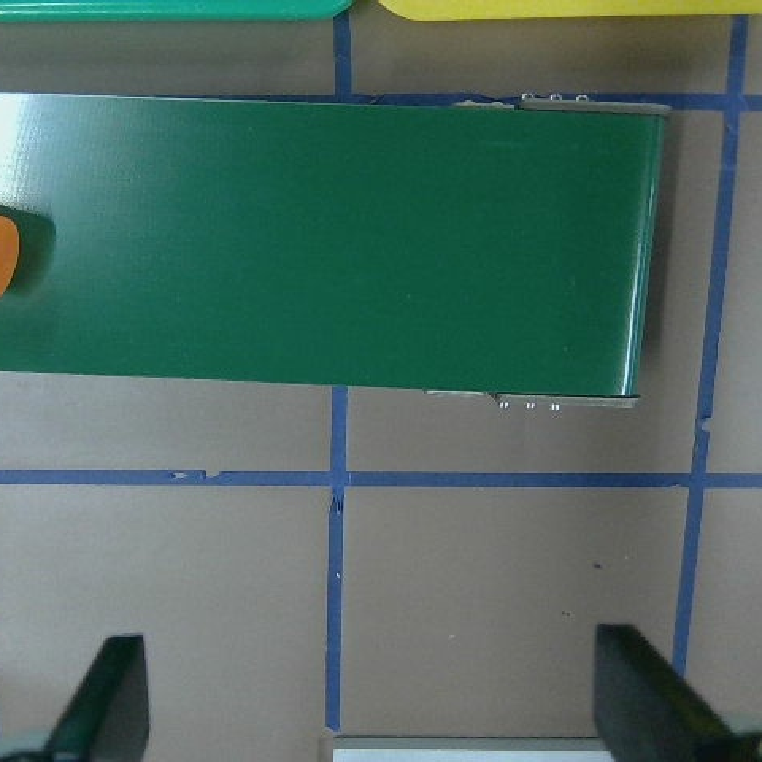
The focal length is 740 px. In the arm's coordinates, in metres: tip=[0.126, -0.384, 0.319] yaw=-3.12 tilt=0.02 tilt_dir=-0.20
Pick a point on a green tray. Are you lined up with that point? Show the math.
Green tray: at (210, 238)
Where the gripper would land: (341, 416)
Gap right in the image ≈ -0.071 m
Gap up in the image ≈ 0.110 m
Image right, in the arm's axes = (cos(yaw), sin(yaw)) = (cos(-3.12), sin(-3.12)) = (-1.000, -0.022)
Image up, in the arm's axes = (-sin(yaw), cos(yaw)) = (0.022, -1.000)
Move = gap right * image right + gap up * image up = -0.071 * (-1.000, -0.022) + 0.110 * (0.022, -1.000) = (0.073, -0.108) m
Goal = tip + move = (0.126, -0.384) + (0.073, -0.108) = (0.199, -0.492) m
Length of the move = sqrt(0.073^2 + (-0.108)^2) = 0.130 m
Lined up (within 0.02 m)? 0.130 >= 0.02, so no
